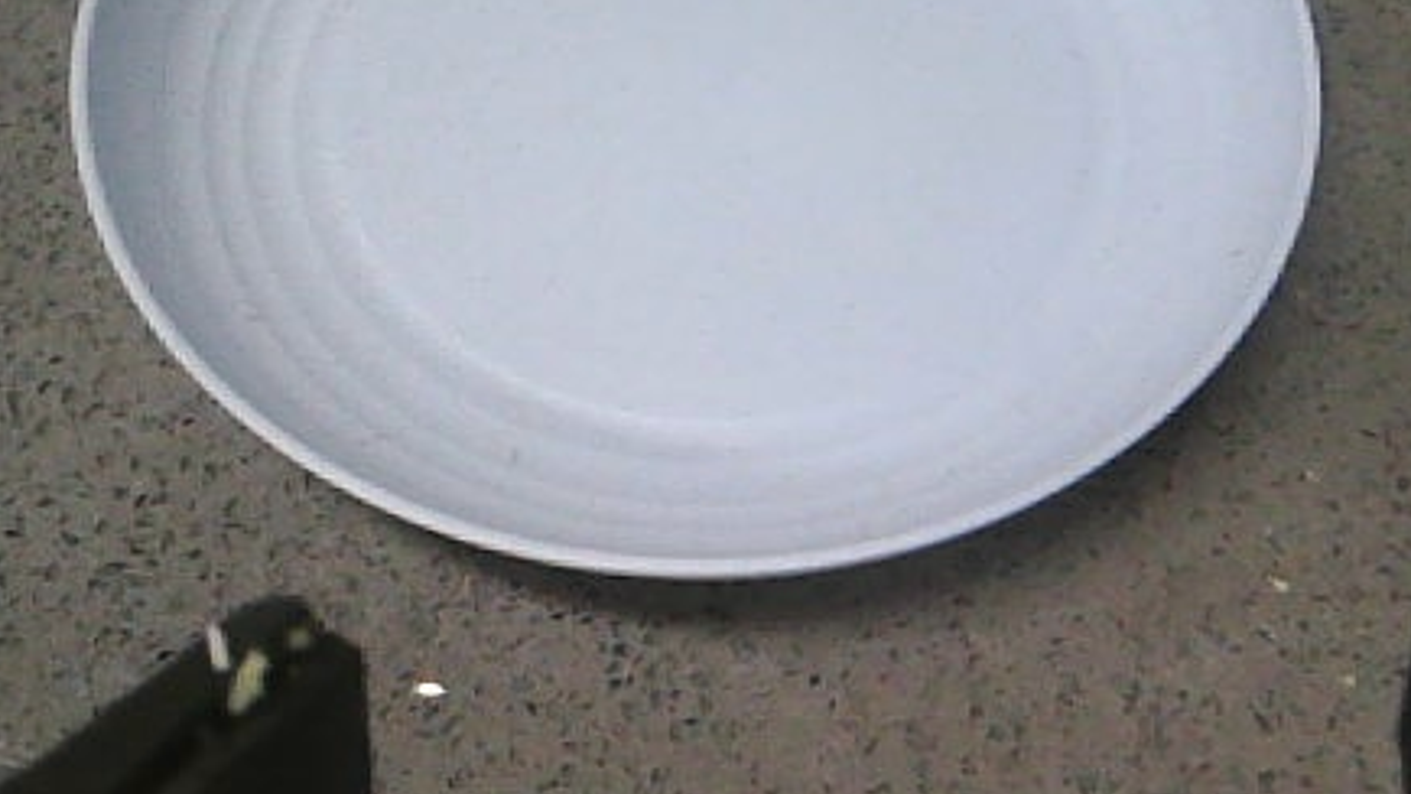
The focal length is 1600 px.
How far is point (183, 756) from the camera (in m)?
0.091
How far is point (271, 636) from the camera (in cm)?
10.4
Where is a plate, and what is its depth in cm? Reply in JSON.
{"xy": [694, 105], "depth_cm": 31.9}
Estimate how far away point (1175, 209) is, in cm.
30.2
